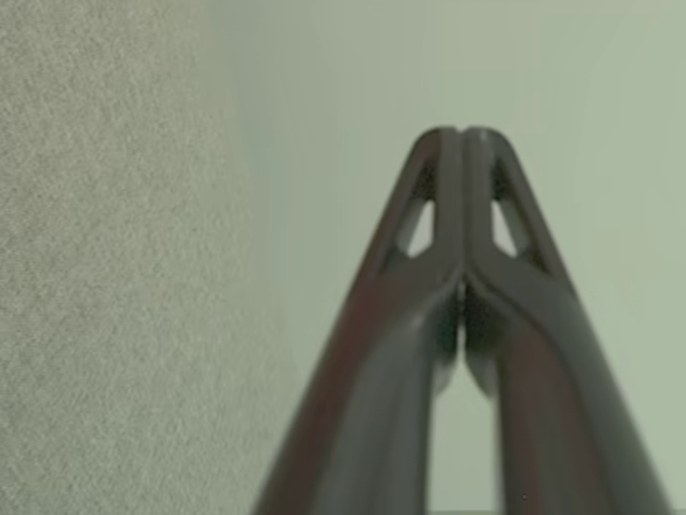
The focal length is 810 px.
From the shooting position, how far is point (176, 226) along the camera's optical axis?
1.165 ft

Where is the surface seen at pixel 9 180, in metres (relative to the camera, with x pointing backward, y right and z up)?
(-0.242, -0.096, 0.023)

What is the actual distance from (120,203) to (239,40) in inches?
20.66

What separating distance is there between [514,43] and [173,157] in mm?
492

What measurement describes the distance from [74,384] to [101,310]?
2.7cm

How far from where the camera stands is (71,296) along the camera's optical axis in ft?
0.91

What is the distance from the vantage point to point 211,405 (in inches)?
15.82

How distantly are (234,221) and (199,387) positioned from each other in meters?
0.09

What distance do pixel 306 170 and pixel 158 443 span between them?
57.3 centimetres

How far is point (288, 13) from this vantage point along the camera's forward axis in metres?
0.77

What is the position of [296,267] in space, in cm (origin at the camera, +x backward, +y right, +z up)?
(-99.2, -5.4, -0.9)

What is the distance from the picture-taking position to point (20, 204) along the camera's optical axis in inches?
9.79

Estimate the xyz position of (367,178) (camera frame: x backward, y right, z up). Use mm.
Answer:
(-883, 27, 87)

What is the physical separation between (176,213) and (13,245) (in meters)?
0.11

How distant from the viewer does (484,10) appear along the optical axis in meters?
0.73

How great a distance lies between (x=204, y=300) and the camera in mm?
389

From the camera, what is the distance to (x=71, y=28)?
10.52 inches

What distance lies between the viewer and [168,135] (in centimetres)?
34.5
